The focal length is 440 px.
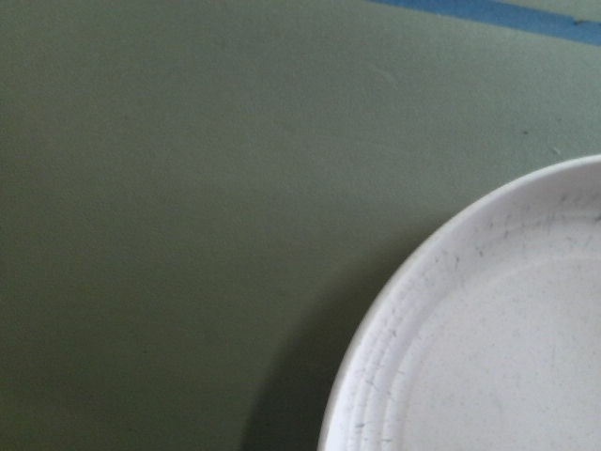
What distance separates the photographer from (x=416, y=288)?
0.505ft

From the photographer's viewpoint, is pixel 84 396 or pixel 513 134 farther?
pixel 513 134

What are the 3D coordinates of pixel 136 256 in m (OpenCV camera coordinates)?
(-0.060, 0.011, 0.161)

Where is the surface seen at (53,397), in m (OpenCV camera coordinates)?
(-0.090, 0.062, 0.158)

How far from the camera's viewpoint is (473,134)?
0.177 metres

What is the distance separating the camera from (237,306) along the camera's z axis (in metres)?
0.166

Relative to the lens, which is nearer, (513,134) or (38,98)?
(38,98)

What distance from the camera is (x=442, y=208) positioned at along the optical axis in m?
0.177

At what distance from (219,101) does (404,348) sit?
11.4 cm

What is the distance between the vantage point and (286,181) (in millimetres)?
168

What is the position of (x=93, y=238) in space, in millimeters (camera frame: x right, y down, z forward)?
(-75, 4, 159)

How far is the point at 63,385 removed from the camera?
0.158 metres

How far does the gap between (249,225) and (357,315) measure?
5.5 centimetres

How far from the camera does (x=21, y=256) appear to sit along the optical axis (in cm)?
15.6

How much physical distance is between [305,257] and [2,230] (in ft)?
0.359

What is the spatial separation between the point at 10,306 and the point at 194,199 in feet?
0.247

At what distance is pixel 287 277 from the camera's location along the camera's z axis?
0.553 feet

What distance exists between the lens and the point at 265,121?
0.166 meters

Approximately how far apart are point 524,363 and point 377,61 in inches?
5.18
